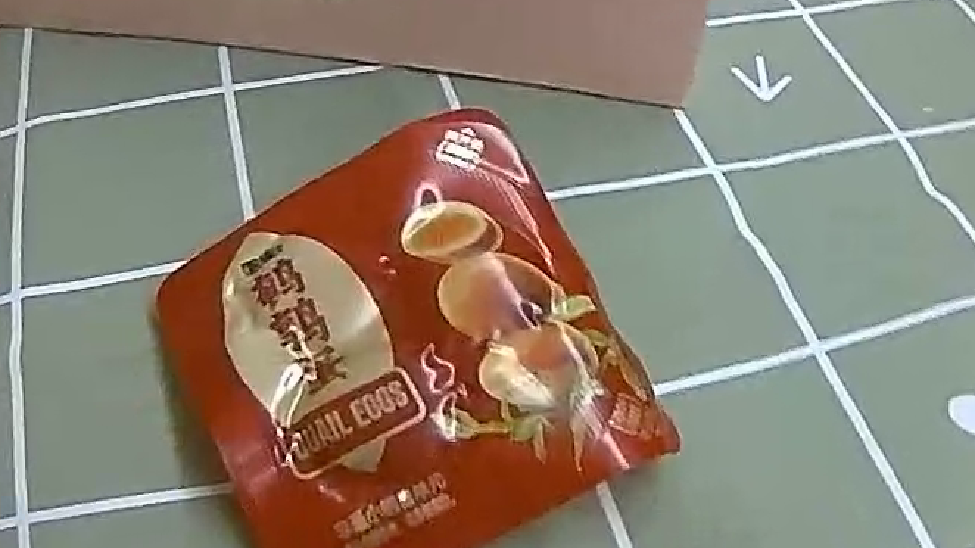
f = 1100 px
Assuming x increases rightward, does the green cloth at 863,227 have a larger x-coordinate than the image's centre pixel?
Yes.
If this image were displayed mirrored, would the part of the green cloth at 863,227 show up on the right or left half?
Left.
